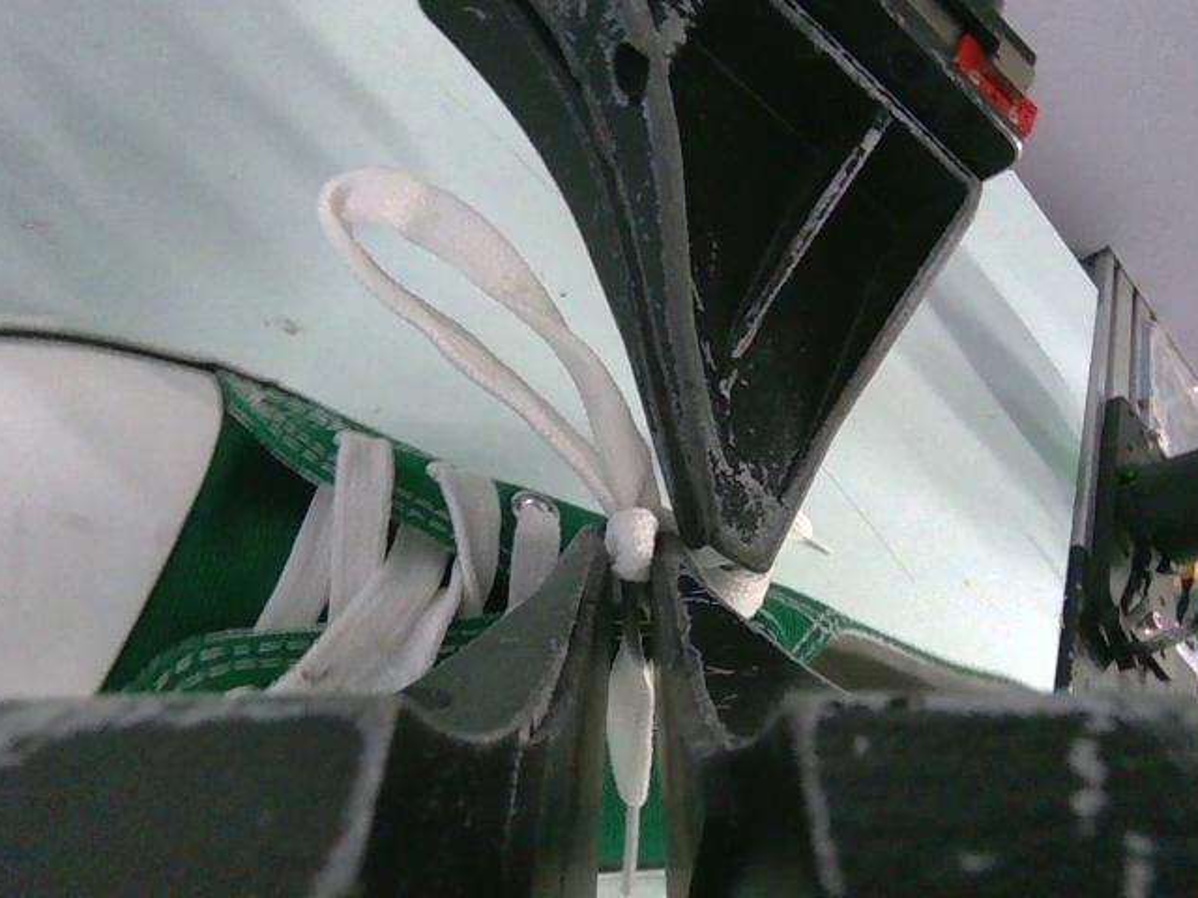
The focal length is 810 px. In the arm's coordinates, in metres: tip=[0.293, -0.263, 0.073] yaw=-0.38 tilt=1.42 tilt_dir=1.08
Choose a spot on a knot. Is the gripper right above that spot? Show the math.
Knot: pixel (635, 524)
Going straight down, the gripper lands at: (625, 546)
Gap right in the image ≈ -0.009 m
Gap up in the image ≈ -0.002 m
Image right, in the arm's axes = (cos(yaw), sin(yaw)) = (cos(-0.38), sin(-0.38)) = (0.929, -0.371)
Image up, in the arm's axes = (-sin(yaw), cos(yaw)) = (0.371, 0.929)
Move = gap right * image right + gap up * image up = -0.009 * (0.929, -0.371) + (-0.002) * (0.371, 0.929) = (-0.009, 0.001) m
Target = tip + move = (0.293, -0.263) + (-0.009, 0.001) = (0.284, -0.262) m
Distance to move = sqrt((-0.009)^2 + 0.001^2) = 0.009 m
Lined up (within 0.02 m)? 0.009 < 0.02, so yes
